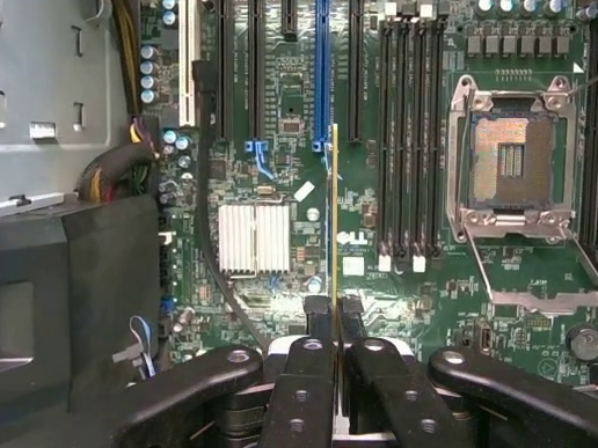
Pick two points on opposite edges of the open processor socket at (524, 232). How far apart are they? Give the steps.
Actual span ≈ 12.8 cm
Opposite edges: (499, 90), (539, 310)
Apparent span = √((539 - 499)² + (310 - 90)²) = 224 px
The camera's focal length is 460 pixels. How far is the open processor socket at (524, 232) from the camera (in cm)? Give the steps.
Depth = focal length · actual span / apparent span = 460 · 12.8 / 224 = 26.3 cm
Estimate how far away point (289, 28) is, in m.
0.276
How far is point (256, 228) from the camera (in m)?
0.284
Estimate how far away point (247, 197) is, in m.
0.291
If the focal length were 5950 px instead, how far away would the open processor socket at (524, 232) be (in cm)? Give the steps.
Depth = focal length · actual span / apparent span = 5950 · 12.8 / 224 = 340.0 cm
